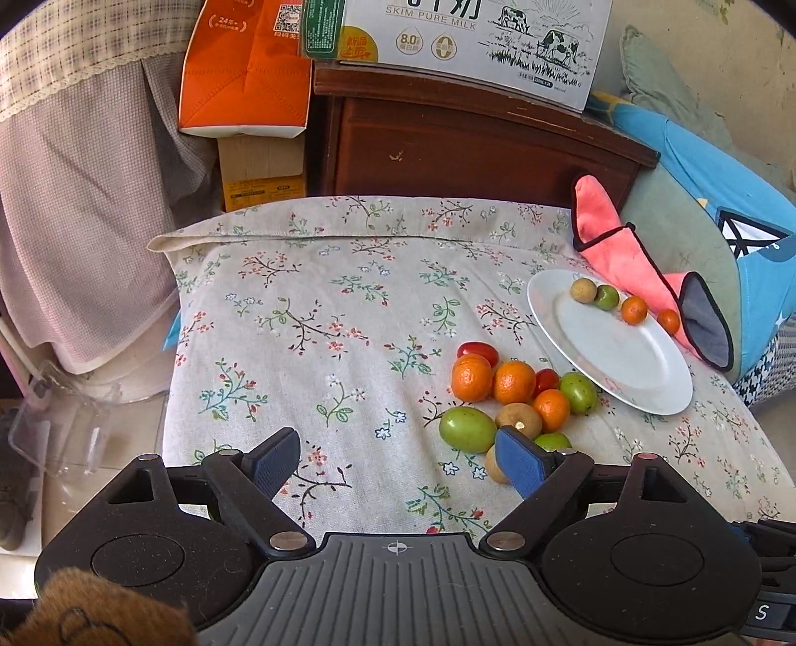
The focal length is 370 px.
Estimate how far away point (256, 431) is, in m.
0.212
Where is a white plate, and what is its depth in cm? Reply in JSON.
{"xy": [634, 362], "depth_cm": 31.2}
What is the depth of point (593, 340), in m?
0.320
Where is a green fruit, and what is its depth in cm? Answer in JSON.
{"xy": [468, 429], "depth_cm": 21.2}
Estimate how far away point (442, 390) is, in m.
0.259
